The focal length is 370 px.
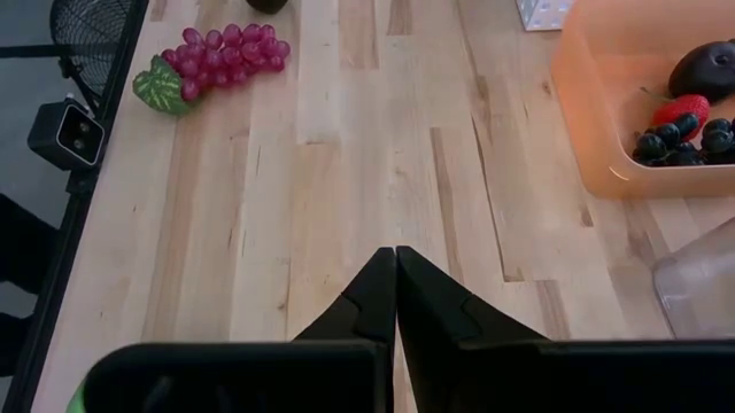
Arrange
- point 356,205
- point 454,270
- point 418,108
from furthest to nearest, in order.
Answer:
point 418,108 > point 356,205 > point 454,270

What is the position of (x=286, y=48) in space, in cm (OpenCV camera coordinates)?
(-8.3, -16.6, 39.6)

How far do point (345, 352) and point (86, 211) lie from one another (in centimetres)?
39.4

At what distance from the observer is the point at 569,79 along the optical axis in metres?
0.355

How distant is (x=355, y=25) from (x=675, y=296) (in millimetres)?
405

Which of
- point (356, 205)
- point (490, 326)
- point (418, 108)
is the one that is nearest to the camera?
point (490, 326)

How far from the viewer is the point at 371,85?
1.287ft

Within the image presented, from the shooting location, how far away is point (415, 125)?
1.216ft

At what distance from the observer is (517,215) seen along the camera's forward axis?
0.330m

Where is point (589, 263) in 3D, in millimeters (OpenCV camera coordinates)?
(187, 49, 311)

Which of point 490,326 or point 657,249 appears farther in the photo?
point 657,249

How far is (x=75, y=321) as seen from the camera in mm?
298

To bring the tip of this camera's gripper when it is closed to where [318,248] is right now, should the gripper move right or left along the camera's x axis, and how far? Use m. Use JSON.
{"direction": "left", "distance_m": 0.050}

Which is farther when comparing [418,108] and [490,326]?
[418,108]

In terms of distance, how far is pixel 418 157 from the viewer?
0.355m

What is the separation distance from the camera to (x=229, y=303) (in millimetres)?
302

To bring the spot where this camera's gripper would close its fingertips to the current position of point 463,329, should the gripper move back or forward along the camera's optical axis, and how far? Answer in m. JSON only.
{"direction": "back", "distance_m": 0.046}

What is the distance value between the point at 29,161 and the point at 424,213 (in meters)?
1.630

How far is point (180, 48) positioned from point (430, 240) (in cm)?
29.6

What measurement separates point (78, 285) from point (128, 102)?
0.191 meters

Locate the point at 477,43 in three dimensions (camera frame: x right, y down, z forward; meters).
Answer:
(0.125, -0.181, 0.416)

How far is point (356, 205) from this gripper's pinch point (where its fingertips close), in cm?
22.8

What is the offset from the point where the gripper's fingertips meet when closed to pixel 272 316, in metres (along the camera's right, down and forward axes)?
(-0.084, 0.070, 0.188)

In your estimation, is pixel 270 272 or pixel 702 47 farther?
pixel 702 47

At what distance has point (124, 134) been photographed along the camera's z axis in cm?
37.2

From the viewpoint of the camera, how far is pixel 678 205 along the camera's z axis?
330 millimetres

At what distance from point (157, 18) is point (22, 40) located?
5.857ft
